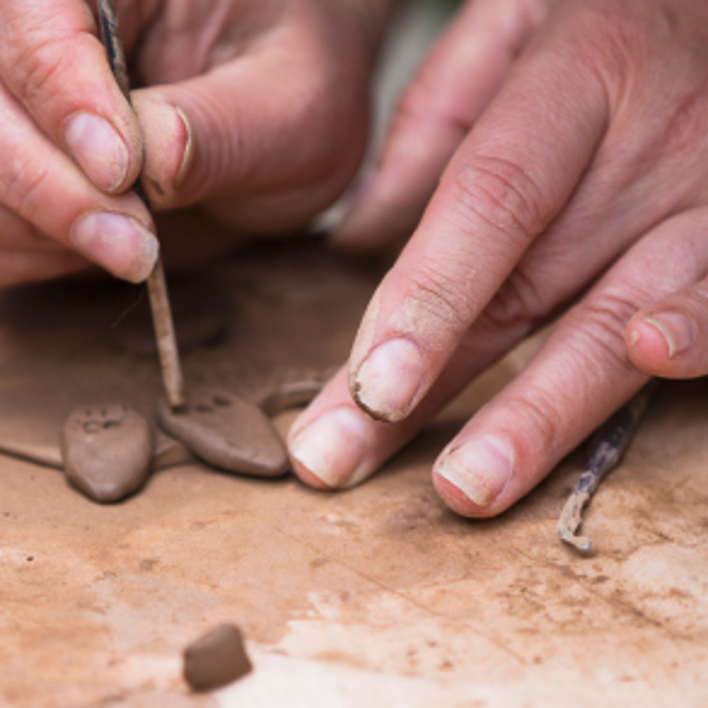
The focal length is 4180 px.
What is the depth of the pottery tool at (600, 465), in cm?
70.2
